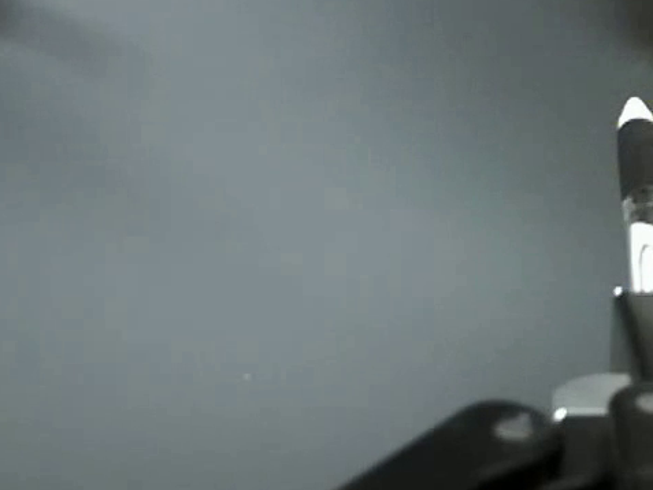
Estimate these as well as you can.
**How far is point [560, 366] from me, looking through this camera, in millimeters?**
387 millimeters.

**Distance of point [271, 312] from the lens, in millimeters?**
438 millimeters.

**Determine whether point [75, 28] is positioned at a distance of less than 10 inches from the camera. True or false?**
False.

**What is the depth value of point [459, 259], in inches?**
16.1 inches.

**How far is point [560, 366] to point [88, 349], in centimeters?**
21.2 centimeters.

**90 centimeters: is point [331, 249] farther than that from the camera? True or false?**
False.

